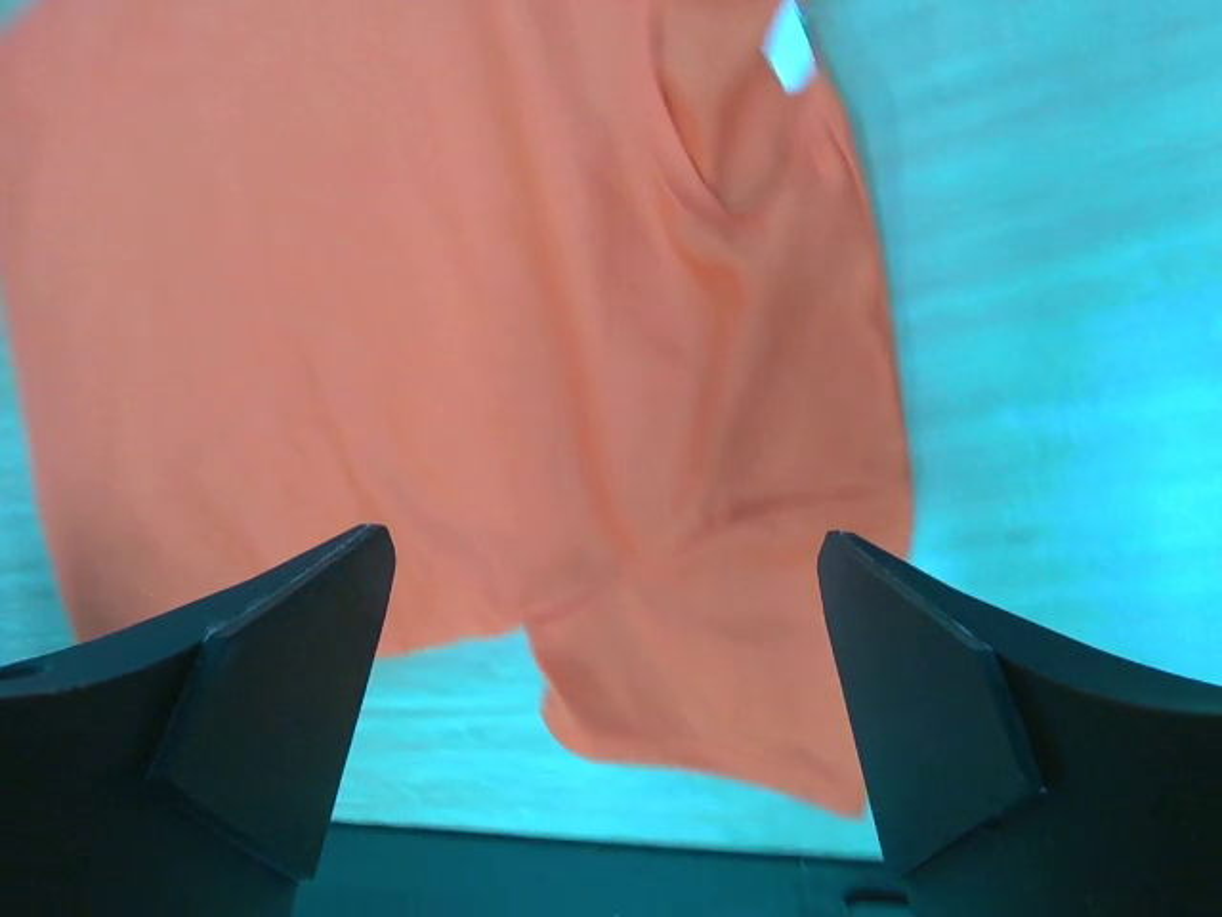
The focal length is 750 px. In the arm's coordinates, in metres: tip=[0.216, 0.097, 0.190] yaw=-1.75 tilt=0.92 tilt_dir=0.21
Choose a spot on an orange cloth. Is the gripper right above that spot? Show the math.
Orange cloth: at (506, 281)
Spot straight below the gripper: (794, 485)
Offset right in the picture ≈ -0.134 m
Offset up in the picture ≈ 0.091 m
Picture right, in the arm's axes = (cos(yaw), sin(yaw)) = (cos(-1.75), sin(-1.75)) = (-0.178, -0.984)
Picture up, in the arm's axes = (-sin(yaw), cos(yaw)) = (0.984, -0.178)
Move = offset right × picture right + offset up × picture up = -0.134 × (-0.178, -0.984) + 0.091 × (0.984, -0.178) = (0.113, 0.116) m
Target = tip + move = (0.216, 0.097) + (0.113, 0.116) = (0.329, 0.213) m
Length of the move = √(0.113² + 0.116²) = 0.162 m
Lined up (within 0.02 m)? 0.162 ≥ 0.02, so no
